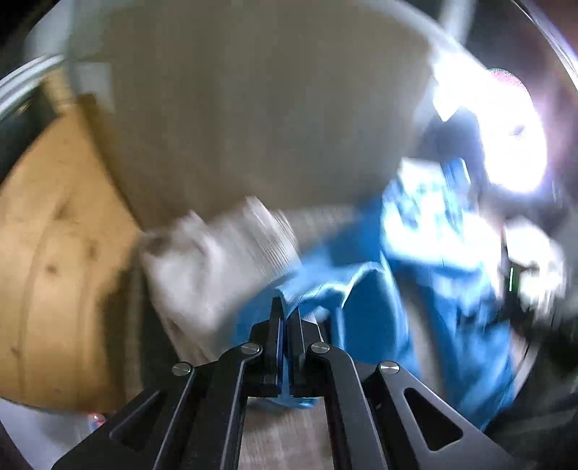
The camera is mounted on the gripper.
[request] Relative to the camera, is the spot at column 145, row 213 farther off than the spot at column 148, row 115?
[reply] yes
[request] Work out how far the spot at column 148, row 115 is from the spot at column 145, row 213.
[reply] ~17.3 cm
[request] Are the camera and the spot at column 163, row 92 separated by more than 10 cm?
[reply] yes
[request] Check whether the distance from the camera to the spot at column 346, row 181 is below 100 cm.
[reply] yes
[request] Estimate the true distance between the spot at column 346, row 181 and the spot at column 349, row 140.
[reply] ~9.7 cm
